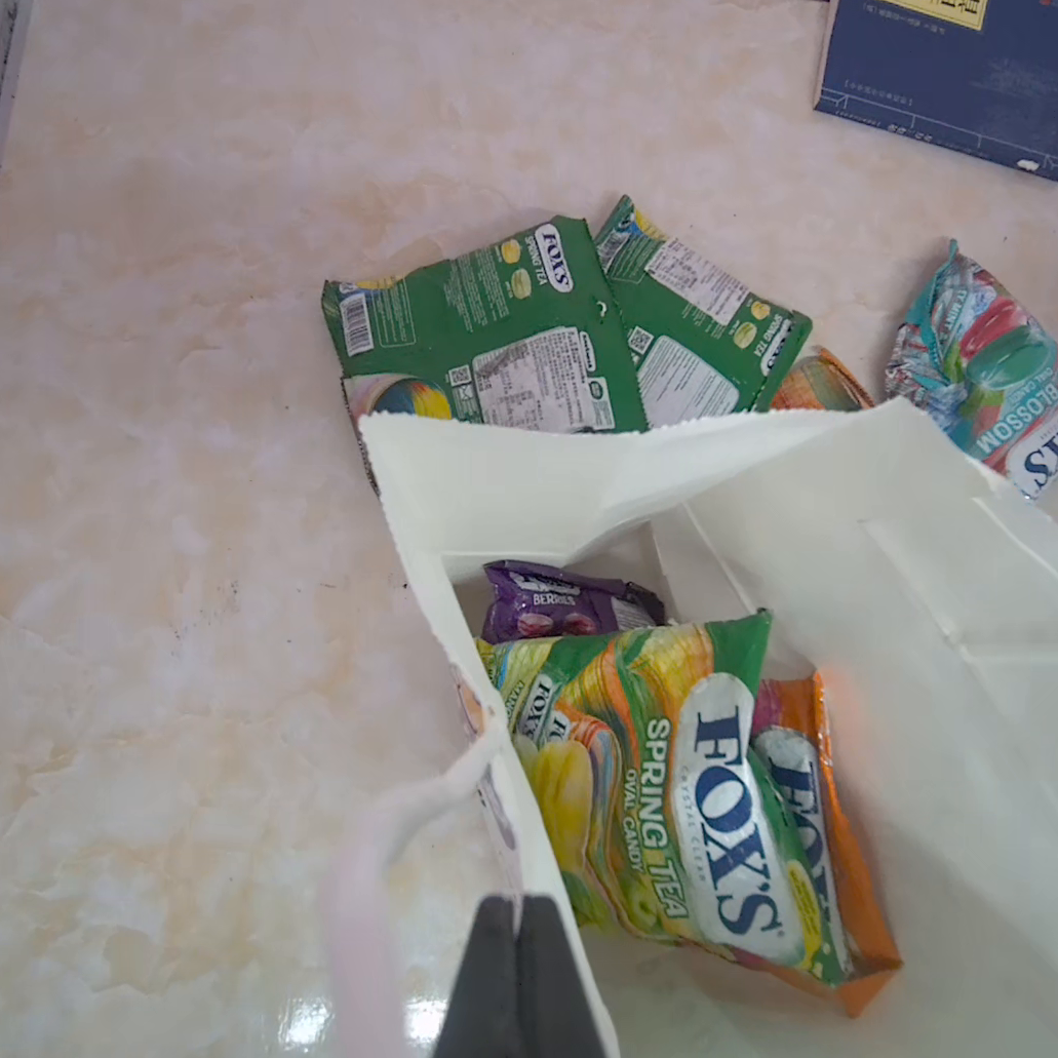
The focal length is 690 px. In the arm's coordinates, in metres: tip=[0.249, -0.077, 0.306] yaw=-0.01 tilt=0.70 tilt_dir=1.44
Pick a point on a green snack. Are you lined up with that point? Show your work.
Green snack: pixel (712, 340)
Going straight down, the gripper lands at: (452, 767)
Error right in the image ≈ 0.148 m
Error up in the image ≈ 0.226 m
Image right, in the arm's axes = (cos(yaw), sin(yaw)) = (cos(-0.01), sin(-0.01)) = (1.000, -0.010)
Image up, in the arm's axes = (-sin(yaw), cos(yaw)) = (0.010, 1.000)
Move = error right × image right + error up × image up = 0.148 × (1.000, -0.010) + 0.226 × (0.010, 1.000) = (0.150, 0.225) m
Goal = tip + move = (0.249, -0.077) + (0.150, 0.225) = (0.399, 0.148) m
Distance to move = √(0.150² + 0.225²) = 0.270 m
Lined up (within 0.02 m)? 0.270 ≥ 0.02, so no
